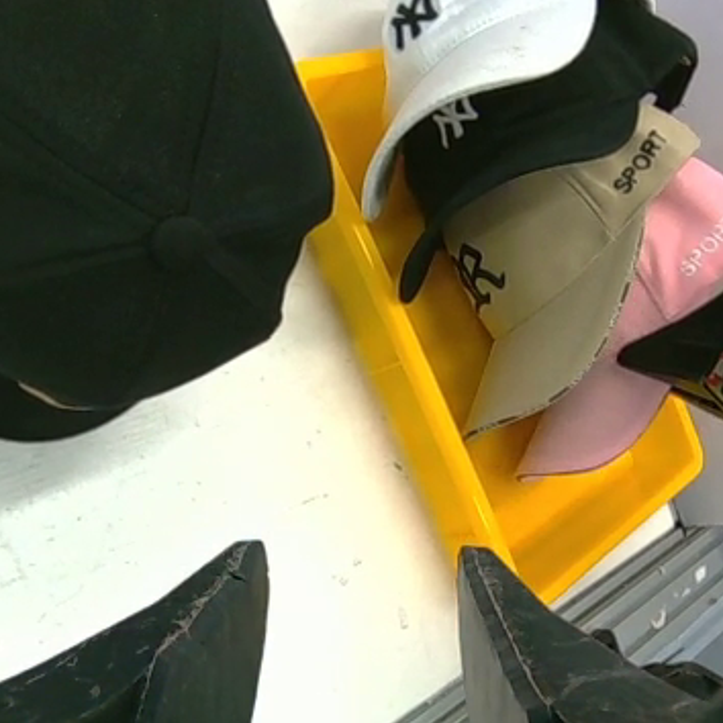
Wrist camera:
Does a leftward translation of the gripper move it toward the tan hat at (548, 246)? Return a boolean.
False
Judging by the photo, is the white hat at (460, 35) more to the left or more to the right than the black hat at (570, 117)?
left
Gripper needs clearance from the pink hat at (701, 225). Right or left?
left
Up or down in the image: which way must the white hat at (460, 35) move to reach the tan hat at (548, 246)?
down
